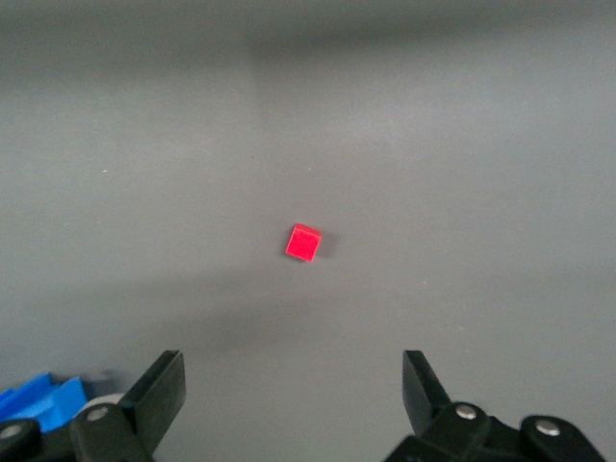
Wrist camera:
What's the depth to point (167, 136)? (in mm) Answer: 480 mm
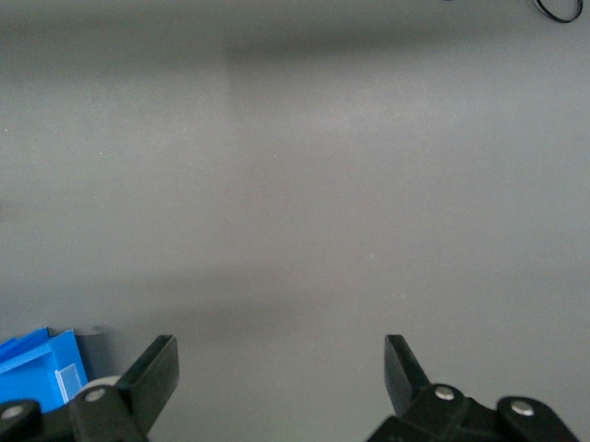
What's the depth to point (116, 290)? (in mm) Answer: 582 mm
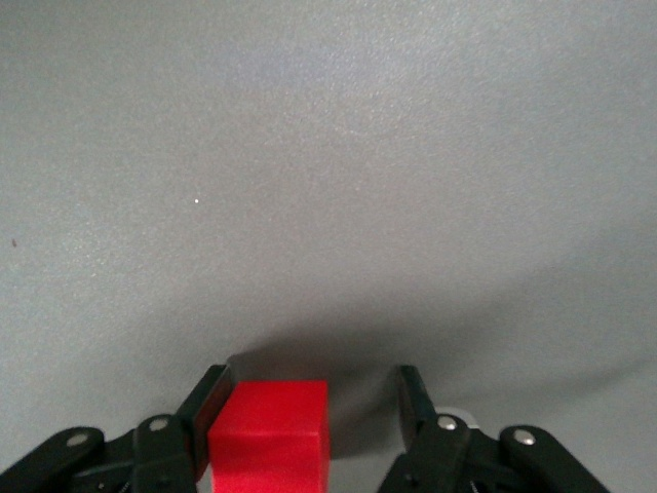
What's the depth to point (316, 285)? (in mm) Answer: 148 mm
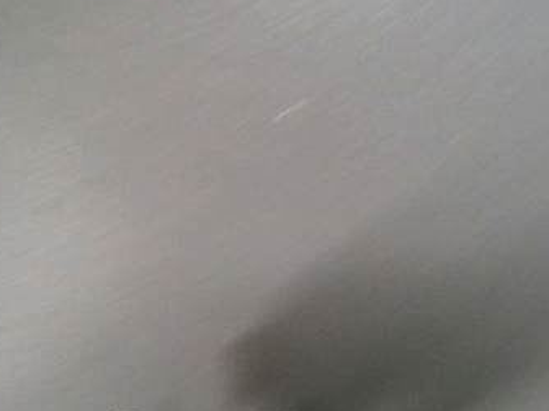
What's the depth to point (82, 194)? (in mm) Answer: 174 mm
